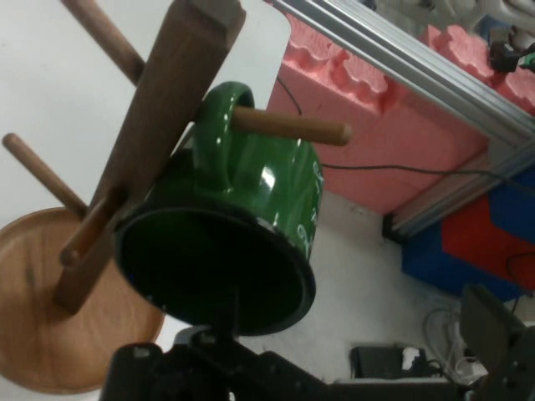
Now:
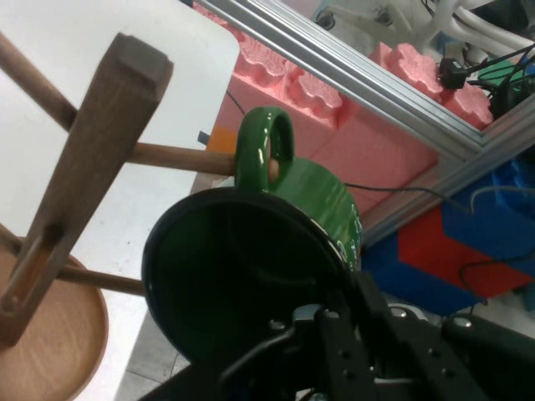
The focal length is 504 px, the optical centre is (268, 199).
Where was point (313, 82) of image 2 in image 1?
[357, 66]
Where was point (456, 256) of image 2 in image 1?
[504, 247]
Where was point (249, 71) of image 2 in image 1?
[293, 55]
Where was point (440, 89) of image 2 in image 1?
[491, 73]
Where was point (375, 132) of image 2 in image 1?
[422, 117]
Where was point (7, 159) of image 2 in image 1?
[65, 135]
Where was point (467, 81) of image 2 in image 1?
[519, 65]
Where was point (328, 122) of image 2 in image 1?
[372, 107]
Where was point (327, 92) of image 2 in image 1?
[372, 76]
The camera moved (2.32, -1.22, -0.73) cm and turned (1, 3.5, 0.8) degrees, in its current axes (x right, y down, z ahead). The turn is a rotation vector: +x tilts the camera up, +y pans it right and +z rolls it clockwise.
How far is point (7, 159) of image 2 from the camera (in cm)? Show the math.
Same point in image 1: (65, 135)
Lens distortion: small
Corrected for the turn = (65, 135) rotated by (-1, -3.5, -0.8) degrees = (28, 145)
Parallax in x = 28 - 7 = 21 px
Pixels from centre = 28 - 268 = -240 px
Depth = (focal length × move right - pixels from centre × move ahead) / parallax = (504 × 2.32 - (-240) × (-0.73)) / 21 = (1169.28 - 175.2) / 21 = 994.08 / 21 = 47.3 cm
